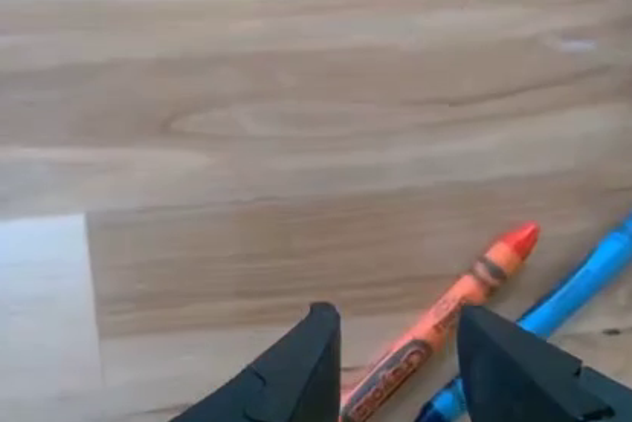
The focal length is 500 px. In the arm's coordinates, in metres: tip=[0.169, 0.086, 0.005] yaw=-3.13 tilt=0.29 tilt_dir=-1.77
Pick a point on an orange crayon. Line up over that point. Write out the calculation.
Orange crayon: at (435, 335)
Going straight down, the gripper lands at: (395, 303)
Gap right in the picture ≈ 0.010 m
Gap up in the picture ≈ -0.007 m
Picture right, in the arm's axes = (cos(yaw), sin(yaw)) = (cos(-3.13), sin(-3.13)) = (-1.000, -0.012)
Picture up, in the arm's axes = (-sin(yaw), cos(yaw)) = (0.012, -1.000)
Move = gap right · picture right + gap up · picture up = 0.010 · (-1.000, -0.012) + (-0.007) · (0.012, -1.000) = (-0.010, 0.007) m
Target = tip + move = (0.169, 0.086) + (-0.010, 0.007) = (0.159, 0.093) m
Length of the move = √((-0.010)² + 0.007²) = 0.012 m
Lined up to begin with (within 0.02 m)? 0.012 < 0.02, so yes
